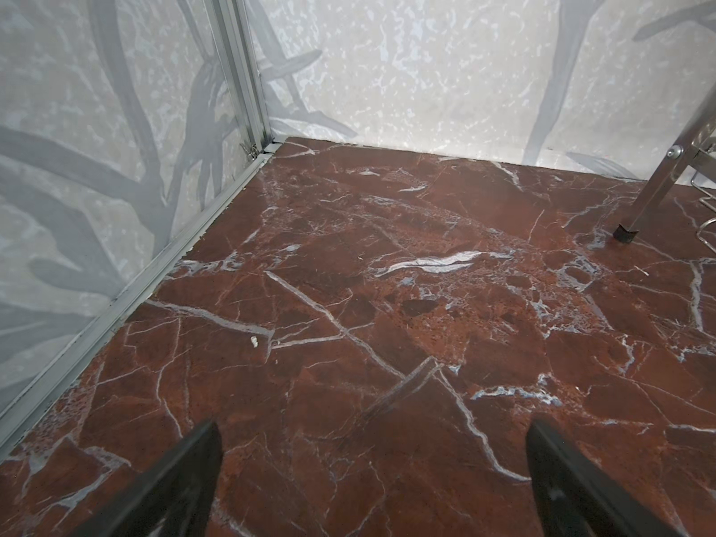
Estimate the distance between the camera and point x=124, y=18. 27.9 cm
is the tiny white crumb at x=253, y=341 behind point x=247, y=508 depth-wise Yes
I'd like to know which is nearer the camera: point x=468, y=206 or point x=574, y=347. Point x=574, y=347
Measured from the camera, is point x=521, y=487 farther than point x=255, y=254? No
Let me know the depth of point x=31, y=188. 23.8 cm
Quick check: how far is the tiny white crumb at x=253, y=341 from point x=468, y=206? 23.9 cm
